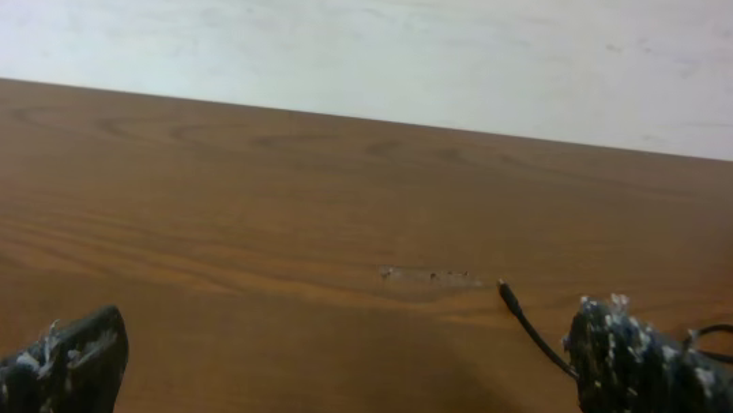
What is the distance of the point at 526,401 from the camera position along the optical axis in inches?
11.00

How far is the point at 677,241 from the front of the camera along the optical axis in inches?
17.70

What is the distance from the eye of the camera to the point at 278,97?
0.589m

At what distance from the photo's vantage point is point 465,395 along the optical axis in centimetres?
27.7

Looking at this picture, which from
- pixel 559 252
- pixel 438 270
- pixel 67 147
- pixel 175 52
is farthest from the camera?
pixel 175 52

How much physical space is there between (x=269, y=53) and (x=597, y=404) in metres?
0.550

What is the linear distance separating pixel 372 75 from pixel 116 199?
0.339 meters

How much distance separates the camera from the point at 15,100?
0.534m

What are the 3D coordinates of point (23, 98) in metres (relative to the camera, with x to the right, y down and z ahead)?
(-0.447, -0.140, 0.540)

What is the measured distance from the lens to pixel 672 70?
22.32 inches

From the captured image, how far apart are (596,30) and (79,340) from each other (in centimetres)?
61.6

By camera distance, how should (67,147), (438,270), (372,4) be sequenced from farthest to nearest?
(372,4) > (67,147) > (438,270)

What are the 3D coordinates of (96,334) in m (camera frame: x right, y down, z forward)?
(-0.051, 0.024, 0.081)

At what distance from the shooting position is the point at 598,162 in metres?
0.583

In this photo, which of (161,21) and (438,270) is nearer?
(438,270)

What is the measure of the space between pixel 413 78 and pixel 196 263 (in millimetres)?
369

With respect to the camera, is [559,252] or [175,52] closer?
[559,252]

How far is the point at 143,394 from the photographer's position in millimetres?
247

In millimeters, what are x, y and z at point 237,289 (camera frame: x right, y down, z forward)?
(-95, 61, 322)

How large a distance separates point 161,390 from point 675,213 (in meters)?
0.526

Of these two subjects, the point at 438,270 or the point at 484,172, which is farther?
the point at 484,172

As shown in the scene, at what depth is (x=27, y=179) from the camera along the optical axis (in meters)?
0.399
